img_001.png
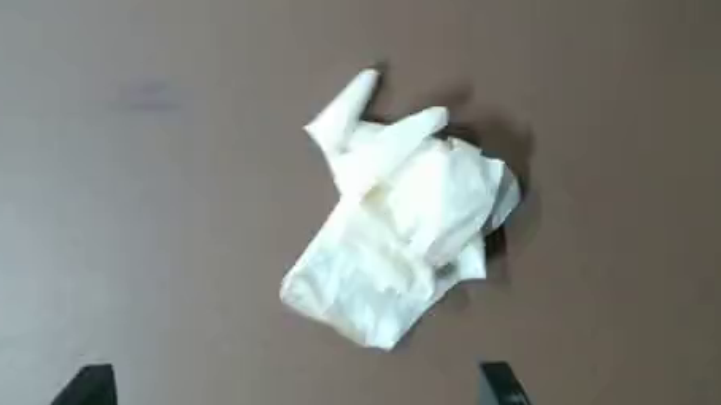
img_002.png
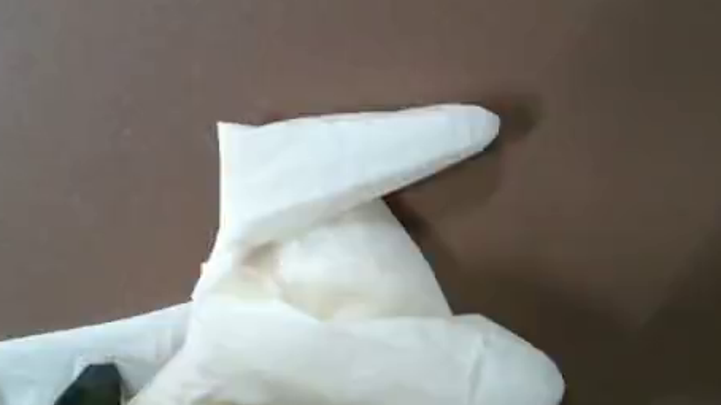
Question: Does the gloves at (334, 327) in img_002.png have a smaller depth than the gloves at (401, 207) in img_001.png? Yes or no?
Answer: Yes

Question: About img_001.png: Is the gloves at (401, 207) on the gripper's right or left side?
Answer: Right

